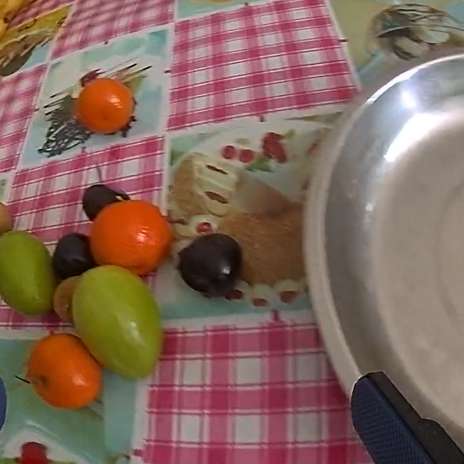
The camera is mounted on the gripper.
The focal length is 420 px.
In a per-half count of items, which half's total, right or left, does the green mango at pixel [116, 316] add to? left
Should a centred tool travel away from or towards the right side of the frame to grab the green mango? away from
